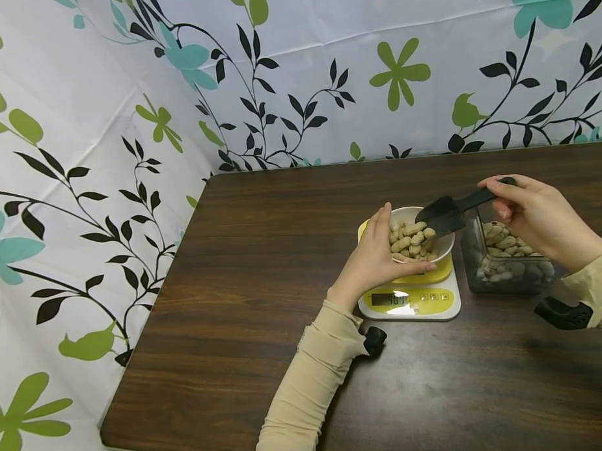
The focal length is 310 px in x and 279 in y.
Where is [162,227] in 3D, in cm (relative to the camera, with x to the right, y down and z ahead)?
(-27.4, 0.4, 63.9)

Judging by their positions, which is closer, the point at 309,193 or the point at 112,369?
the point at 112,369

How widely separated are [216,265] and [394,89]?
496 millimetres

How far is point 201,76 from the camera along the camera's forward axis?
58.2 centimetres

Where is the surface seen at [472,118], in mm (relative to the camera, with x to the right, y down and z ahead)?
(332, -231, 590)

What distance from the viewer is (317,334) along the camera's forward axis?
385 millimetres

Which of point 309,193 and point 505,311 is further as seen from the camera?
point 309,193

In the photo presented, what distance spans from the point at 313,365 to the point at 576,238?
31.3 cm

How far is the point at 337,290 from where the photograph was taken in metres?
0.40

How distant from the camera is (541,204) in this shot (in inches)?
12.40

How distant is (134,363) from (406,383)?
17.09 inches

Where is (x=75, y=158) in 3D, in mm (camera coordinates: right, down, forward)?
(-331, -110, 478)

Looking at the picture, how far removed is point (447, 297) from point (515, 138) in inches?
16.36

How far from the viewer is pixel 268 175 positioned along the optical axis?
2.529 ft

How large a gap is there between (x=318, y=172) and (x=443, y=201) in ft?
1.19

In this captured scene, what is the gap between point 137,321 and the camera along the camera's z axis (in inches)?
22.20

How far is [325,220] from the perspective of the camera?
24.83 inches

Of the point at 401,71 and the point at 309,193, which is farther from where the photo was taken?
the point at 309,193

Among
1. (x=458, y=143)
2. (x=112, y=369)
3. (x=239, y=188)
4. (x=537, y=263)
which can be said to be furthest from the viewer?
(x=239, y=188)

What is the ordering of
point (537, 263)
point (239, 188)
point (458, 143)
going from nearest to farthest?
point (537, 263) → point (458, 143) → point (239, 188)

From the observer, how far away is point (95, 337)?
0.50 meters

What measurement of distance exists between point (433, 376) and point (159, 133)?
664mm

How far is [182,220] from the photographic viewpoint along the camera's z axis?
69.3 centimetres
